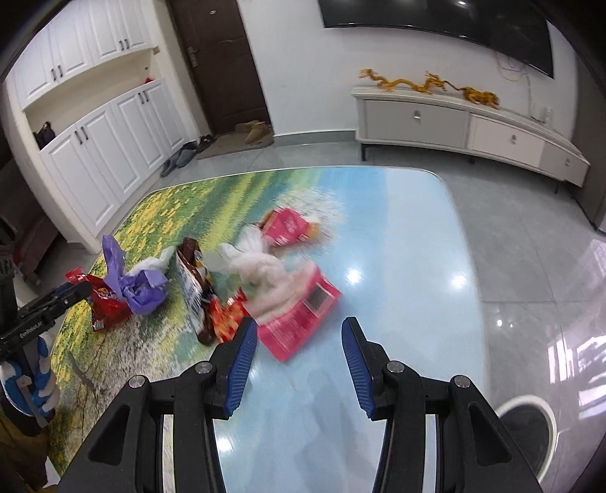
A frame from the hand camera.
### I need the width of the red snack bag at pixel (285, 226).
4.5 centimeters

